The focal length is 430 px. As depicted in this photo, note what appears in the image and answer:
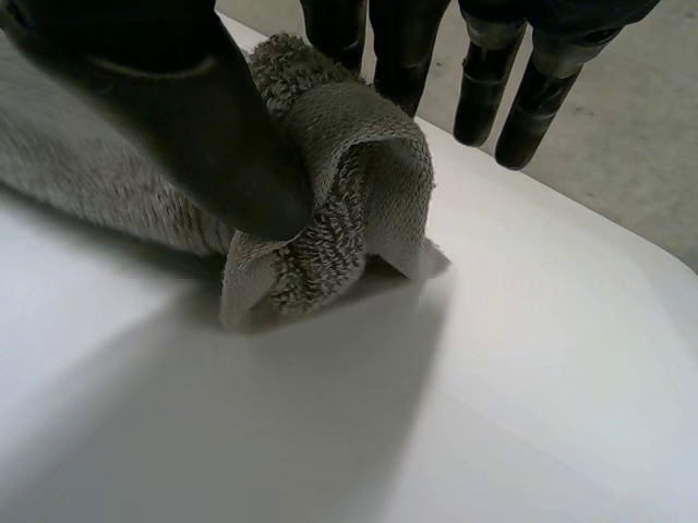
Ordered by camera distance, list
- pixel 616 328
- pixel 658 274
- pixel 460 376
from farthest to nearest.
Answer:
pixel 658 274
pixel 616 328
pixel 460 376

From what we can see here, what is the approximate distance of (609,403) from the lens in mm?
311

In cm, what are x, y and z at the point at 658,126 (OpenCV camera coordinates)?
(41.1, -17.3, 55.9)

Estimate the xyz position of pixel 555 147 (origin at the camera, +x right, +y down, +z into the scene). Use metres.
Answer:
(0.300, -0.158, 0.609)

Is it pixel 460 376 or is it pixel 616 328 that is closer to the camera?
pixel 460 376

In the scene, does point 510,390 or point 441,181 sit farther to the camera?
point 441,181

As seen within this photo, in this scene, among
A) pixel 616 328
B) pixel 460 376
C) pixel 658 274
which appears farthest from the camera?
pixel 658 274

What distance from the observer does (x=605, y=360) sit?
0.35m

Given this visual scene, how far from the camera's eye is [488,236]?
0.43m

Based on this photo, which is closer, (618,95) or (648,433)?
(648,433)

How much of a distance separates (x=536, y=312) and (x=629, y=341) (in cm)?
10.0

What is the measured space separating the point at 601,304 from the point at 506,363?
17.8 cm

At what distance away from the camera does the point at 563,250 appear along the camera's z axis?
48.1 cm

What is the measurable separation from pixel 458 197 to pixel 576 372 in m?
0.23

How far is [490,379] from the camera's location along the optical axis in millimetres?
282

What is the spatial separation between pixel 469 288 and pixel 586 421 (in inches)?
4.77

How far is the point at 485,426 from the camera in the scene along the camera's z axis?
0.831 ft

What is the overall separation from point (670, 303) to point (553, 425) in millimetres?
299

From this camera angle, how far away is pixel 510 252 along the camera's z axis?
42.6cm

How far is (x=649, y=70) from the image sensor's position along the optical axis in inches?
21.24

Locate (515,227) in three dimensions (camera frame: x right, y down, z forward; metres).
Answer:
(0.191, -0.035, 0.481)

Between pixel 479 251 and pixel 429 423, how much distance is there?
0.21 metres

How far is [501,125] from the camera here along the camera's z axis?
62.6cm
